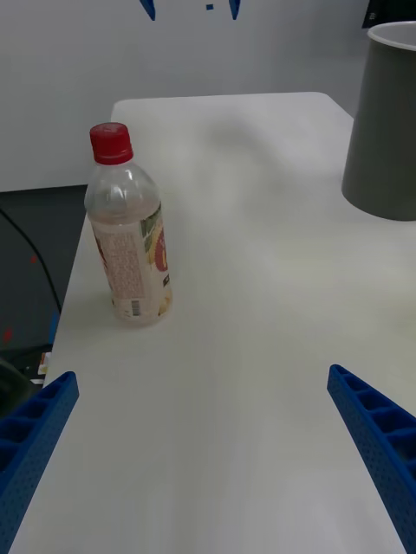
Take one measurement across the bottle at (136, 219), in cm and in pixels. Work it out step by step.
True size ≈ 6.3 cm
Edge pixels: (94, 232), (161, 213)
Size in pixels = √((161 − 94)² + (232 − 213)²) = 70 px
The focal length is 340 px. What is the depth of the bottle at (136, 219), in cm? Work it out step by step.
Depth = focal length × true size ÷ size in pixels = 340 × 6.3 ÷ 70 = 30.6 cm
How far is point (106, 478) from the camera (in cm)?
27.3
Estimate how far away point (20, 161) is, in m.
1.846
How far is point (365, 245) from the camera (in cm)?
49.3
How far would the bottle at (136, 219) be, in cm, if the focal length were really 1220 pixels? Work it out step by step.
Depth = focal length × true size ÷ size in pixels = 1220 × 6.3 ÷ 70 = 109.8 cm
